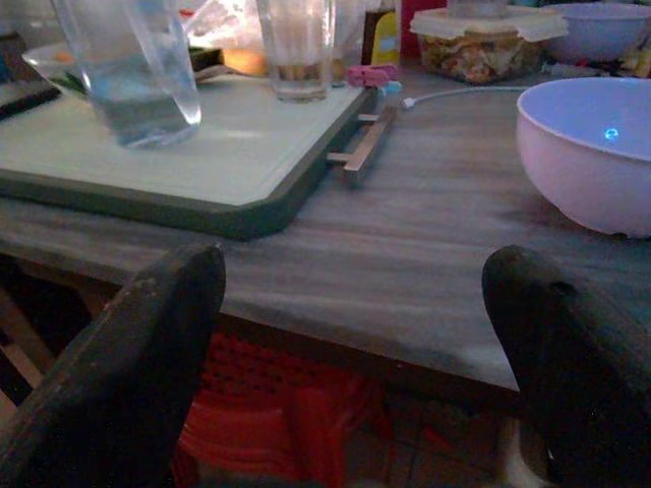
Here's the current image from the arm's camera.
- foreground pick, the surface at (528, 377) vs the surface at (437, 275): the surface at (528, 377)
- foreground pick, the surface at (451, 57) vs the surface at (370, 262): the surface at (370, 262)
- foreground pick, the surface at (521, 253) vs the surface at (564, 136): the surface at (521, 253)
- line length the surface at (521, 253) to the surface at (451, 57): 46 cm
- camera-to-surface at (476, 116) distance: 39 cm
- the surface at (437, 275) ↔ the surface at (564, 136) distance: 9 cm
